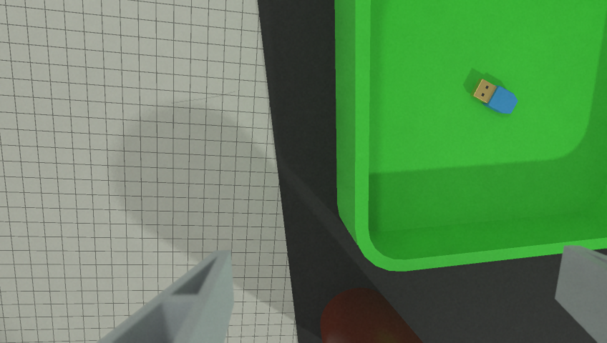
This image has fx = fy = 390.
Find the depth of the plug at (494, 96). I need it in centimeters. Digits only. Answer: 25.6
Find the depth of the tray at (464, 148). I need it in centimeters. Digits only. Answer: 27.1
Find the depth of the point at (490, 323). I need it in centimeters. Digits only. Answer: 31.9
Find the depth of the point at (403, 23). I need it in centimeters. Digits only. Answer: 24.3
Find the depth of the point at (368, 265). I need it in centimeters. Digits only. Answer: 28.8
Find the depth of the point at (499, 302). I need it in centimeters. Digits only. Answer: 31.5
